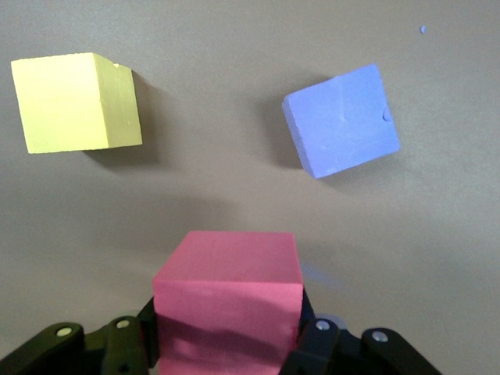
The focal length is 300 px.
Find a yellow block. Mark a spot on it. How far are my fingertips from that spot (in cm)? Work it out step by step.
Where the fingertips would meet: at (233, 305), depth ≈ 16.4 cm
Yellow block: at (76, 98), depth ≈ 20.1 cm
Ahead = object depth − fingertip depth = 20.1 − 16.4 = 3.7 cm
Right of the fingertips ≈ -10.7 cm
Down from the fingertips ≈ -12.5 cm
Total distance = √(ahead² + right² + down²) = √(3.7² + (-10.7)² + (-12.5)²) = 16.9 cm
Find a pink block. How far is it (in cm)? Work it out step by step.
Position in the image: (228, 287)
Edge pixels: (155, 303), (301, 303)
Size in the image = 301 − 155 = 146 px
Real size ≈ 5.8 cm
Distance = focal length × real size ÷ size in the image = 300 × 5.8 ÷ 146 = 11.9 cm
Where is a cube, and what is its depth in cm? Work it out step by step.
Position in the image: (339, 119)
Edge pixels: (327, 80), (357, 165)
Size in the image = √((357 − 327)² + (165 − 80)²) = 90 px
Real size ≈ 5.8 cm
Distance = focal length × real size ÷ size in the image = 300 × 5.8 ÷ 90 = 19.3 cm
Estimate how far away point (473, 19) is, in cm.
23.4
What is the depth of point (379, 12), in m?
0.24
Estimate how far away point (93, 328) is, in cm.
30.1
